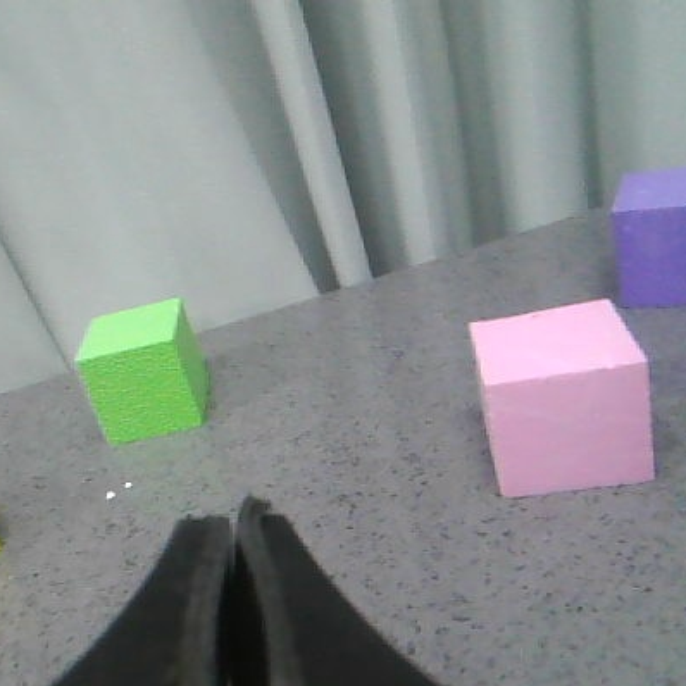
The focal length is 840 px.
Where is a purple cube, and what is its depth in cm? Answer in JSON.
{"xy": [674, 216], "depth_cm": 45.1}
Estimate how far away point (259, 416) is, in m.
0.49
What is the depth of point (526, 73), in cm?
58.4
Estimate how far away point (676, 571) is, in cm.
31.5
